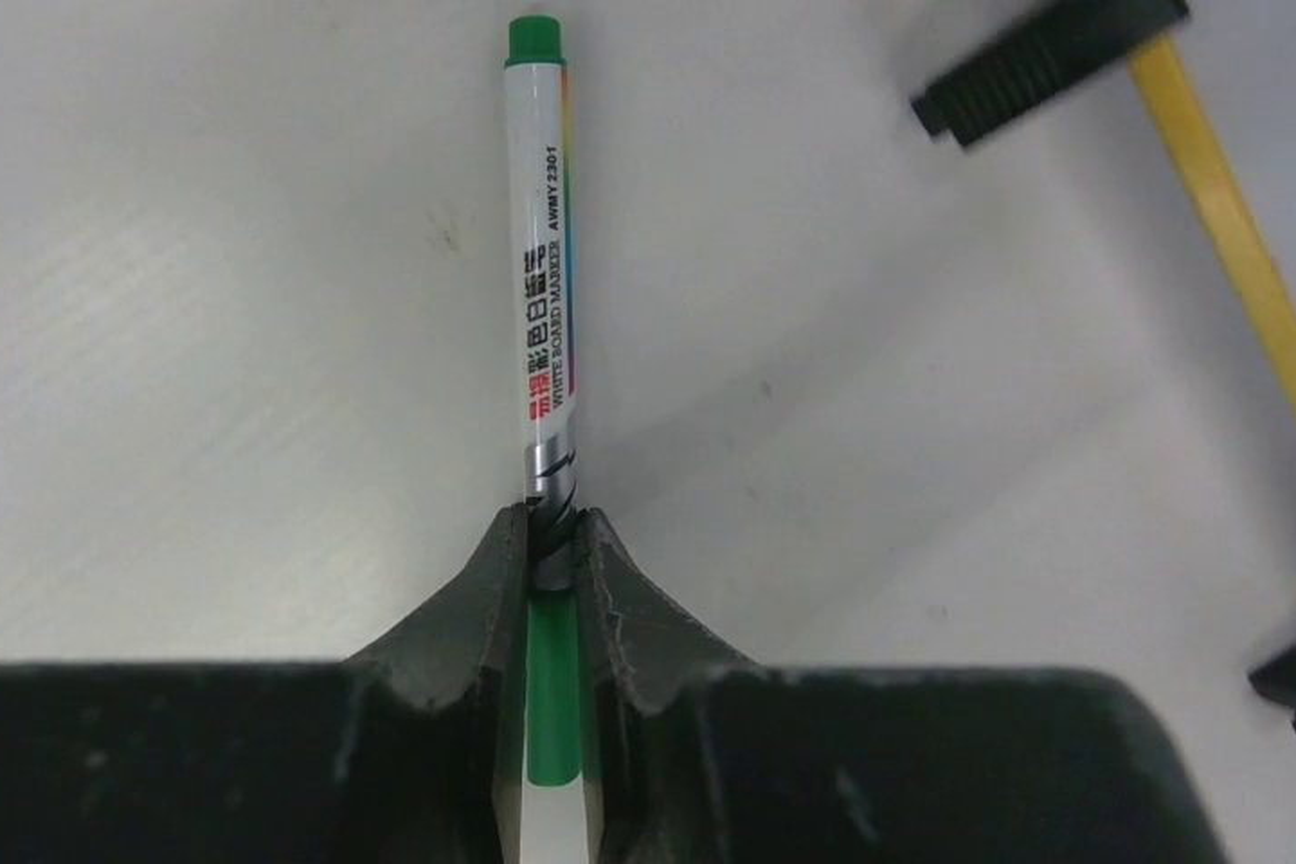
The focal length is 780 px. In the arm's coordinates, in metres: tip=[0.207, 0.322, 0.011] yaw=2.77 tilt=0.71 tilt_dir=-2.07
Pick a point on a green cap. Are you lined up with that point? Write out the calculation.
Green cap: at (530, 40)
Going straight down, the gripper lands at: (551, 517)
Gap right in the image ≈ -0.004 m
Gap up in the image ≈ 0.084 m
Image right, in the arm's axes = (cos(yaw), sin(yaw)) = (cos(2.77), sin(2.77)) = (-0.932, 0.363)
Image up, in the arm's axes = (-sin(yaw), cos(yaw)) = (-0.363, -0.932)
Move = gap right * image right + gap up * image up = -0.004 * (-0.932, 0.363) + 0.084 * (-0.363, -0.932) = (-0.027, -0.080) m
New position = tip + move = (0.207, 0.322) + (-0.027, -0.080) = (0.180, 0.242) m
Length of the move = sqrt((-0.027)^2 + (-0.080)^2) = 0.084 m
Lined up (within 0.02 m)? 0.084 >= 0.02, so no
